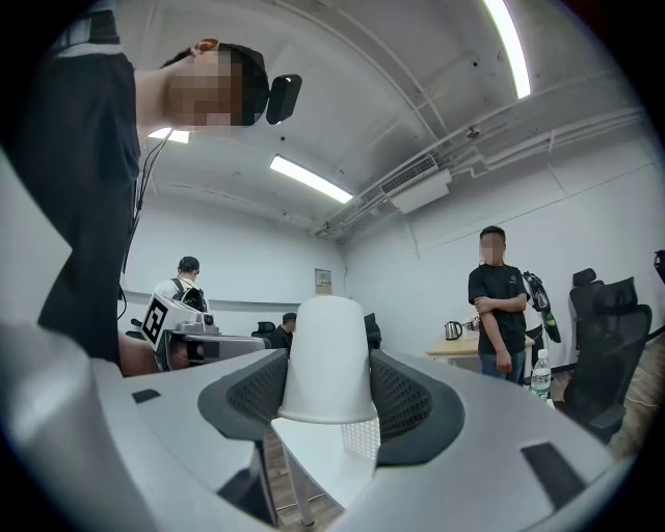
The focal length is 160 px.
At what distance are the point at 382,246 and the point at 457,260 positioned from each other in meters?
1.510

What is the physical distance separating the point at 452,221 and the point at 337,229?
2.309 metres

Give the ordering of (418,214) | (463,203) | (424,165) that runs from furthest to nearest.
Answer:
(418,214), (463,203), (424,165)

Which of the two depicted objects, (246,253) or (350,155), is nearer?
(350,155)

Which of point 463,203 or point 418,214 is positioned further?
point 418,214

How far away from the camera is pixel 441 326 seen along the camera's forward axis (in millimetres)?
2168

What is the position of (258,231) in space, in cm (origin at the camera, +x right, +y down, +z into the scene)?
(-136.3, -76.6, 274.4)

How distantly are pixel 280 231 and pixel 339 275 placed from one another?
1.745 metres

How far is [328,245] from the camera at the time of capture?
3.875 metres

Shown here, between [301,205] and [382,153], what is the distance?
1.759 m

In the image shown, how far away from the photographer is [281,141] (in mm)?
1765

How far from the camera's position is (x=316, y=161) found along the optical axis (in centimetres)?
217.2

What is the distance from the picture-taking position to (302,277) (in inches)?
124.30

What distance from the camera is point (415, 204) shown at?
2435 millimetres

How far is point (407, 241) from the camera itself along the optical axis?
283.5 centimetres

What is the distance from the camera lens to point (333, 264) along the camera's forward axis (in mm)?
3821

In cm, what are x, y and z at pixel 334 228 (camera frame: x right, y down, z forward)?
(7.0, -96.9, 338.9)
